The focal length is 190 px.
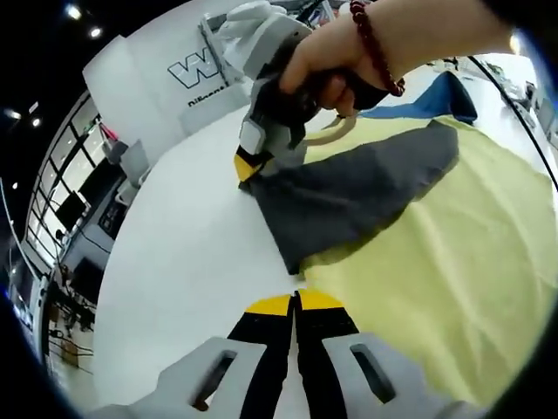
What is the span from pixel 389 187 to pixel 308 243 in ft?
0.303

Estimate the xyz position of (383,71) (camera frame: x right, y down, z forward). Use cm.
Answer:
(6.6, -9.1, 8.3)

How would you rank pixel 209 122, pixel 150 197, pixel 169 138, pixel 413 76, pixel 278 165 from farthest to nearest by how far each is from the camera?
pixel 169 138 → pixel 209 122 → pixel 413 76 → pixel 150 197 → pixel 278 165

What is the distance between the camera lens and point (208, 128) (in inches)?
29.11

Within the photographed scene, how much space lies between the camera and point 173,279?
0.169 m

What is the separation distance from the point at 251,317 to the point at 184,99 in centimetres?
265.8

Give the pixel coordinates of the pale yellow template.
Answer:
(472, 263)

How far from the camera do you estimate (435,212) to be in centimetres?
11.6

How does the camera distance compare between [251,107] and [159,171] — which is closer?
[251,107]

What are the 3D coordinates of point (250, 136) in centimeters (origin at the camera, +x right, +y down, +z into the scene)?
(-2.7, -5.9, 14.2)

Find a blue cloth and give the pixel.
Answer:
(449,94)

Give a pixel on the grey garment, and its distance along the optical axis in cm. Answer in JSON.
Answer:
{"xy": [349, 196], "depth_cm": 16.1}

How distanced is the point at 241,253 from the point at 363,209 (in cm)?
11.5

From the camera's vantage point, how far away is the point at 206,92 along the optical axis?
1.951 metres

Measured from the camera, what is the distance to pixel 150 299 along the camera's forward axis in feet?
0.515

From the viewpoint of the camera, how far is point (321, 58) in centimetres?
9.1

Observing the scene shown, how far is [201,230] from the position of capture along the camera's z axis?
212mm

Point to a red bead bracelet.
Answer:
(374, 43)

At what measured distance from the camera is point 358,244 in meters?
0.129

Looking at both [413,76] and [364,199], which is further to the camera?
[413,76]

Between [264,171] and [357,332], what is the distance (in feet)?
0.691
